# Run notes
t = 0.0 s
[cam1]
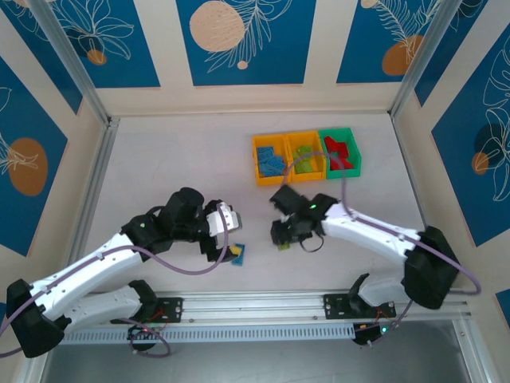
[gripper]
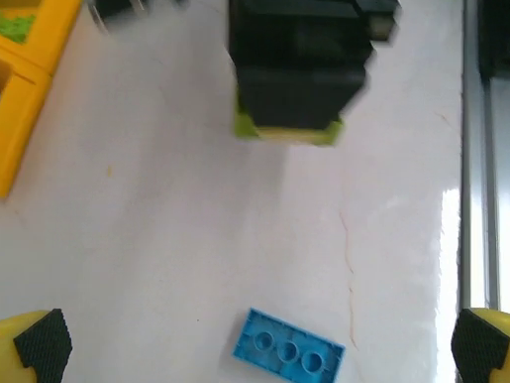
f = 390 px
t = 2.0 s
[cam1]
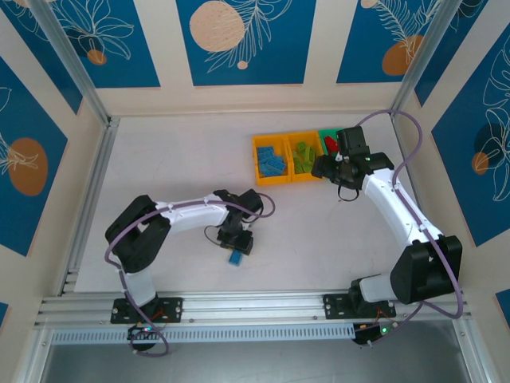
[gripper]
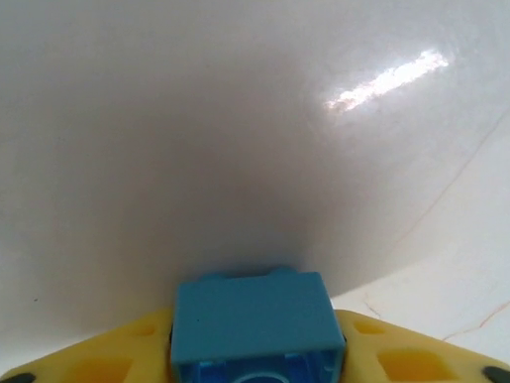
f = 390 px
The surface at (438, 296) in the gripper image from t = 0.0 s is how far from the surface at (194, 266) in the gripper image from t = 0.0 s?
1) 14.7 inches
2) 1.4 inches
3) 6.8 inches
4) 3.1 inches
3
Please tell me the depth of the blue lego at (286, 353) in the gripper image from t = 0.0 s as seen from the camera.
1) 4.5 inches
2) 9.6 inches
2
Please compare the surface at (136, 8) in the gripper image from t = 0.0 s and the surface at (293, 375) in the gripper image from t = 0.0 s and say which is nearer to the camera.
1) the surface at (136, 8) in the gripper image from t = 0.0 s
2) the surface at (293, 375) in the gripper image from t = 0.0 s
1
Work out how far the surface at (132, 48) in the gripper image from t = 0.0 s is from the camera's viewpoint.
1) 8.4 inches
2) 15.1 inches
2
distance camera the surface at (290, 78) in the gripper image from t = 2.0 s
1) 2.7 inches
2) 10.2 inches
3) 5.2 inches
1
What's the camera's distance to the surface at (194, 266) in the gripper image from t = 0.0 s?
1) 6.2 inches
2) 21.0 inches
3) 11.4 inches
3
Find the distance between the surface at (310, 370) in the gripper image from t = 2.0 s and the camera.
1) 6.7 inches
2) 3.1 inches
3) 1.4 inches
2
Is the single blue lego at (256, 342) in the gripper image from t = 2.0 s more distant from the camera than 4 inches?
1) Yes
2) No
2
